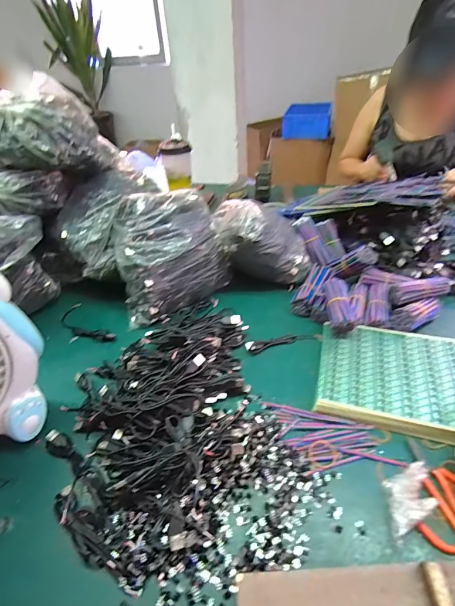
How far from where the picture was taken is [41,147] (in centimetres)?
53.3

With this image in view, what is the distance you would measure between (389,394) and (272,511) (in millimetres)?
211

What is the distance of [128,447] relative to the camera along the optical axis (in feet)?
1.383

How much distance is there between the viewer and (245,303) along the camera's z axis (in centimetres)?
65.8

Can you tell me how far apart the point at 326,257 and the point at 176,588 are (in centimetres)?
55.6

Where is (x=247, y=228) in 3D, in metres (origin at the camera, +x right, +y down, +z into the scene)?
(0.034, -0.127, 0.589)

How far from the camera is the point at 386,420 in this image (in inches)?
16.99

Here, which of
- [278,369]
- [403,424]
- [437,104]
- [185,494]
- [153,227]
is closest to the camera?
[185,494]

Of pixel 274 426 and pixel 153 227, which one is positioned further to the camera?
pixel 153 227

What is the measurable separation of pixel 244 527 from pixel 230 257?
43.9 centimetres

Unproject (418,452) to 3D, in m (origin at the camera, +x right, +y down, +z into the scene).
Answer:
(0.228, 0.179, 0.410)

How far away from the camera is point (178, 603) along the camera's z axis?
318 mm

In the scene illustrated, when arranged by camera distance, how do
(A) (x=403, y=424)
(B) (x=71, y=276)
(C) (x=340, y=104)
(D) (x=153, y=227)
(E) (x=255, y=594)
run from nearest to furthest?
(E) (x=255, y=594)
(A) (x=403, y=424)
(D) (x=153, y=227)
(B) (x=71, y=276)
(C) (x=340, y=104)

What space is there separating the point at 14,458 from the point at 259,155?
8.262 ft

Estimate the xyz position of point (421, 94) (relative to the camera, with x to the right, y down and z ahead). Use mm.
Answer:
(505, -545, 893)

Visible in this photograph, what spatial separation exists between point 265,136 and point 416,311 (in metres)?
2.269

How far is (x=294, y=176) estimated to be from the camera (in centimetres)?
250.6

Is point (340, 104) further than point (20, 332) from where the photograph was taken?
Yes

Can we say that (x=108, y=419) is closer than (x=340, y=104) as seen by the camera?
Yes

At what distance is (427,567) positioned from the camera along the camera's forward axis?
30.8cm

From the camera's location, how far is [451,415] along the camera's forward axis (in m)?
0.421

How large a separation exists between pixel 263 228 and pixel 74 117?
36.6cm

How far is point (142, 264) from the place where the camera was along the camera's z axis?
0.573 m
